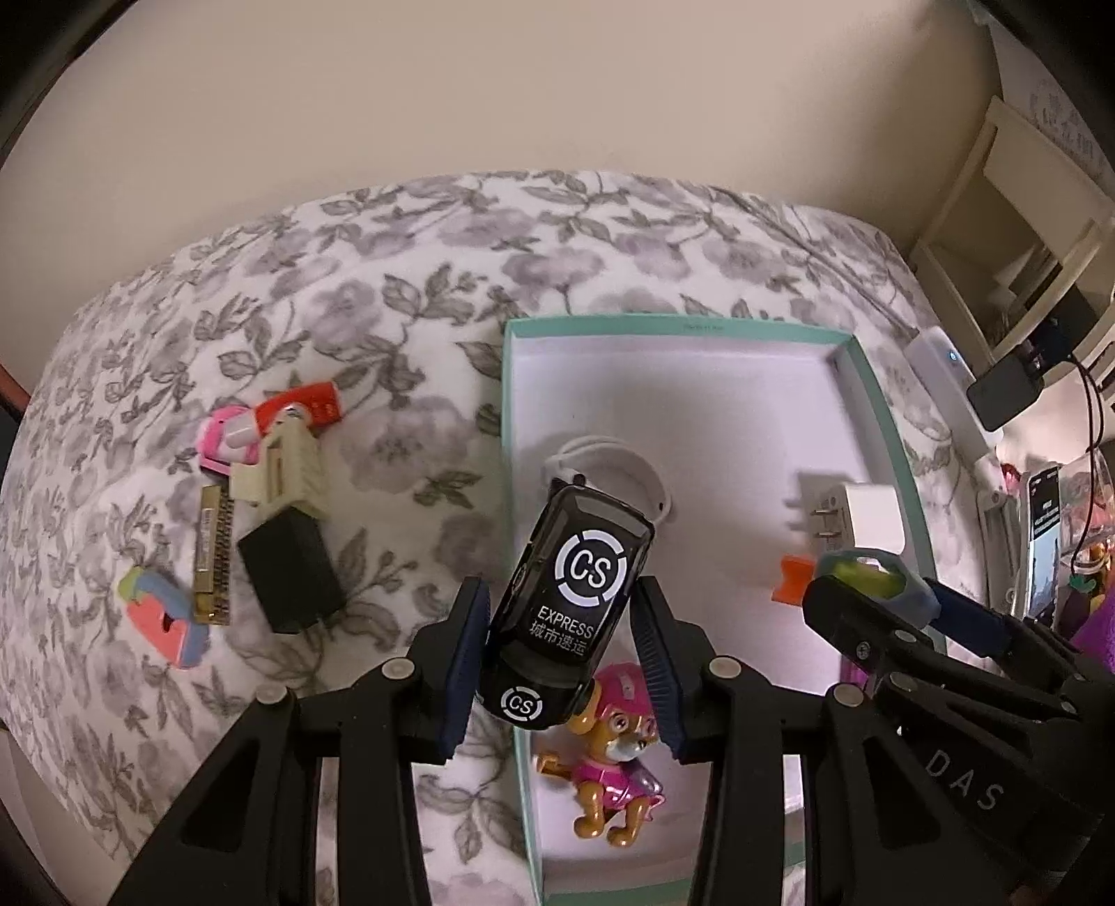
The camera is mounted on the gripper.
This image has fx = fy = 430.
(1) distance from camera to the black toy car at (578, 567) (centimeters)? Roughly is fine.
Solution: From the lens, the black toy car at (578, 567) is about 10cm away.
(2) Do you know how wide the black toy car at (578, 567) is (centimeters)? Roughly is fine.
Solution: The width of the black toy car at (578, 567) is 3cm.
